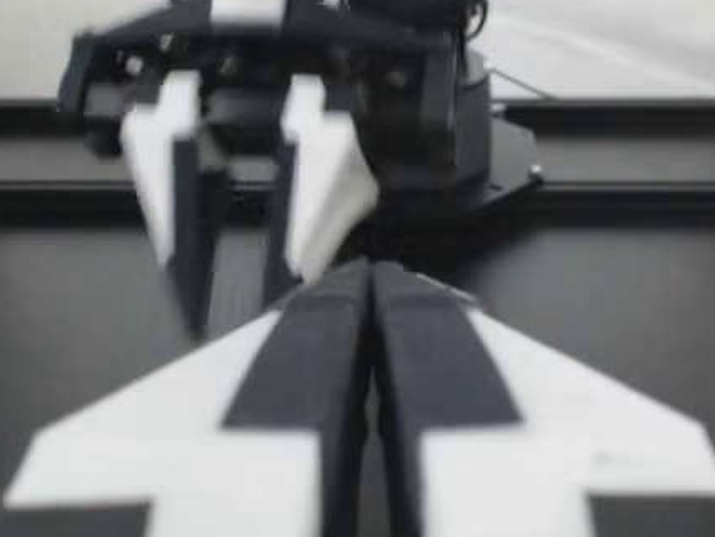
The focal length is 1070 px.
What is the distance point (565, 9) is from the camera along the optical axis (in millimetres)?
994

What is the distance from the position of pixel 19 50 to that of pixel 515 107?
0.453 m

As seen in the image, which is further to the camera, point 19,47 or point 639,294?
point 19,47

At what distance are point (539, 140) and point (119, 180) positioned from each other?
0.342 m

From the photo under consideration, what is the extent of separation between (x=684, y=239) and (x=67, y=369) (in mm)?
416

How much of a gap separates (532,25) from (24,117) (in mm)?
479

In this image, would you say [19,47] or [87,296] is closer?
[87,296]

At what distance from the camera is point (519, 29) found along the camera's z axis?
102.5cm

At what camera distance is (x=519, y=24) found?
1.023m

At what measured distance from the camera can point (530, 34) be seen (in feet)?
3.358

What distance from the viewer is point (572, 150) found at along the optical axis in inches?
33.92

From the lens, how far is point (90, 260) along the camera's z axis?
72.6 cm

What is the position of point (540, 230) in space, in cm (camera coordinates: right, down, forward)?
(12.9, -2.6, 74.7)

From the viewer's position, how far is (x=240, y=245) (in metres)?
0.740

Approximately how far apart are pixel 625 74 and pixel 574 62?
51 millimetres

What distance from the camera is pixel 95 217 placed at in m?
0.783

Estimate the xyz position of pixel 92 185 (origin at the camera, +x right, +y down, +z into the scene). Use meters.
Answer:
(-0.196, -0.061, 0.793)

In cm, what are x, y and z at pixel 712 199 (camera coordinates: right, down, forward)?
(25.7, -5.0, 76.4)

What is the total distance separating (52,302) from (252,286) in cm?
12.6

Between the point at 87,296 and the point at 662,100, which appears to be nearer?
the point at 87,296

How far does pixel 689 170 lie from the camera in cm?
82.7
